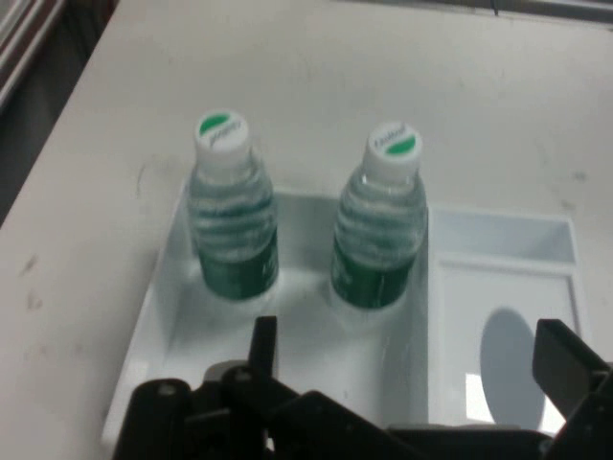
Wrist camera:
**Question:** Depth of the spot at (67, 305) from the viewer? Don't use digits.
**Answer:** forty-eight centimetres

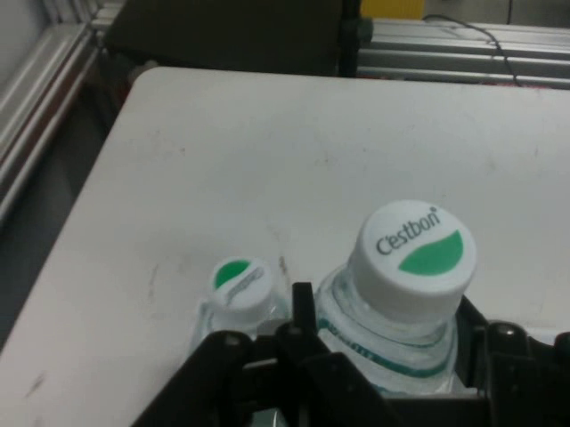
**Question:** Depth of the spot at (150, 137) from the viewer? Don't use digits.
**Answer:** fifty-nine centimetres

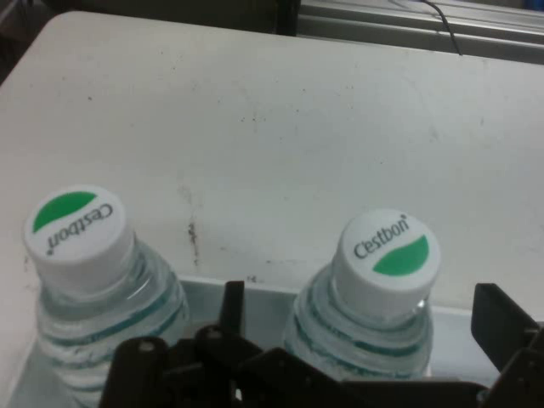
**Question:** Depth of the spot at (347, 284) from the viewer? Don't use digits.
**Answer:** sixteen centimetres

